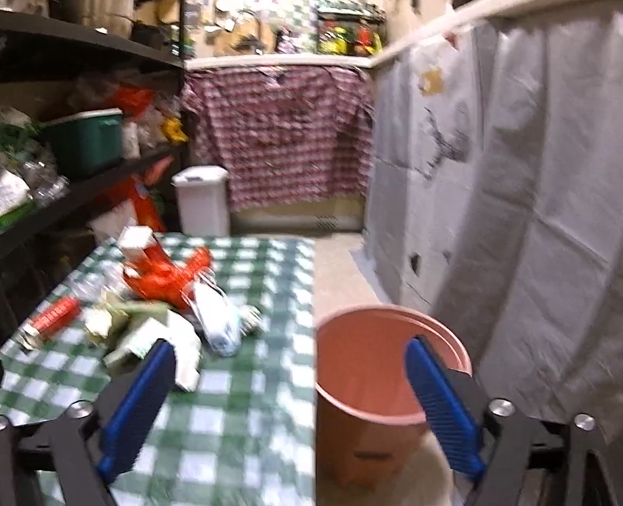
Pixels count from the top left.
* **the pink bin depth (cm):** 60.9
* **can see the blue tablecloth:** no
